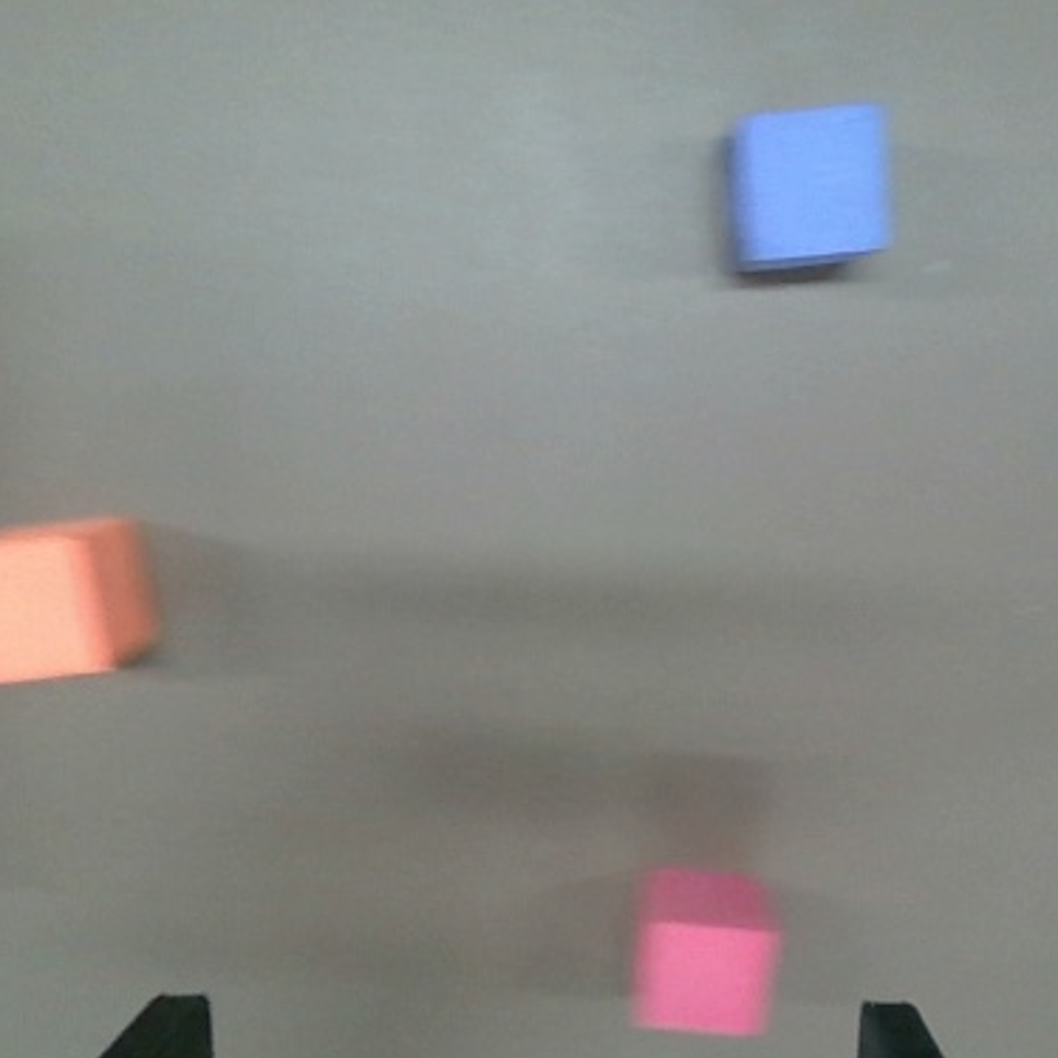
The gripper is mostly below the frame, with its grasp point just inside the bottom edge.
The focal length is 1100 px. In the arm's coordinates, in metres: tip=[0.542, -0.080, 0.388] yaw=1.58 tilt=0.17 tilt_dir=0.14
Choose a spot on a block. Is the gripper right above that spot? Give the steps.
Block: at (43, 601)
Spot straight below the gripper: (569, 534)
Offset right in the picture ≈ -0.234 m
Offset up in the picture ≈ -0.014 m
Picture right, in the arm's axes = (cos(yaw), sin(yaw)) = (cos(1.58), sin(1.58)) = (-0.009, 1.000)
Picture up, in the arm's axes = (-sin(yaw), cos(yaw)) = (-1.000, -0.009)
Move = offset right × picture right + offset up × picture up = -0.234 × (-0.009, 1.000) + (-0.014) × (-1.000, -0.009) = (0.016, -0.234) m
Goal = tip + move = (0.542, -0.080) + (0.016, -0.234) = (0.558, -0.314) m
Length of the move = √(0.016² + (-0.234)²) = 0.235 m
Lined up (within 0.02 m)? 0.235 ≥ 0.02, so no
